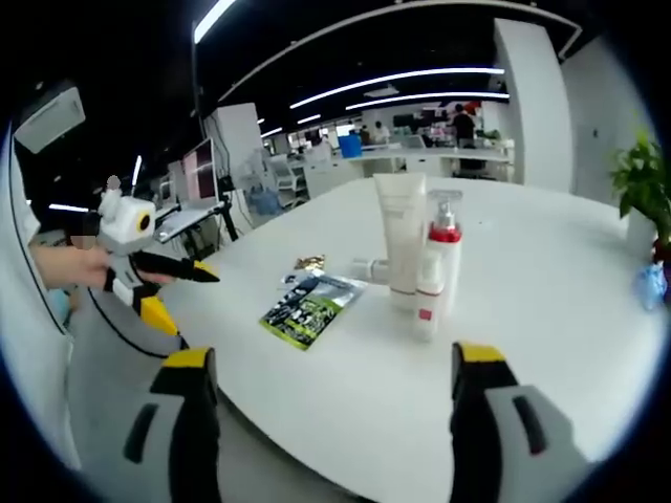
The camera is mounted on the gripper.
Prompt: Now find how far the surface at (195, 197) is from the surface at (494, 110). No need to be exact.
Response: 6.29 m

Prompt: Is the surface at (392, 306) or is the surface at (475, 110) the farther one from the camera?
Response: the surface at (475, 110)

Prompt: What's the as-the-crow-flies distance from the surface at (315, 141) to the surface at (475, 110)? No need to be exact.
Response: 4.32 m

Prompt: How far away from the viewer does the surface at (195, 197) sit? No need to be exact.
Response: 0.78 m

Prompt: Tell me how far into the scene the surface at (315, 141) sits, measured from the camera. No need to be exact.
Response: 5.14 m

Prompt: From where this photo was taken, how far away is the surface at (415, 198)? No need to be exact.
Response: 0.22 m

